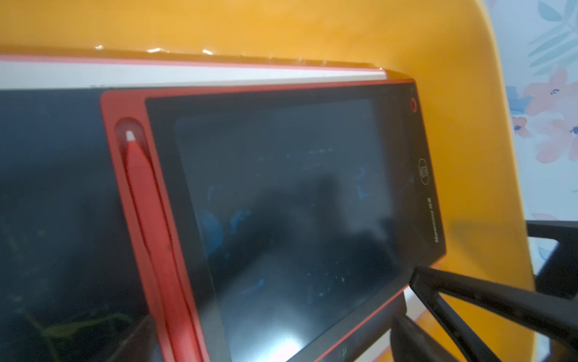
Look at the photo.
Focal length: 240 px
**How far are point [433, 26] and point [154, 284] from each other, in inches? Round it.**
8

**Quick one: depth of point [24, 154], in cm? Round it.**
8

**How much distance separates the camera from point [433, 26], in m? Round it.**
0.17

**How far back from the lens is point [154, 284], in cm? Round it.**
10

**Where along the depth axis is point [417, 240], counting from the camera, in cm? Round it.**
20

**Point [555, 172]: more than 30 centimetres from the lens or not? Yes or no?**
yes

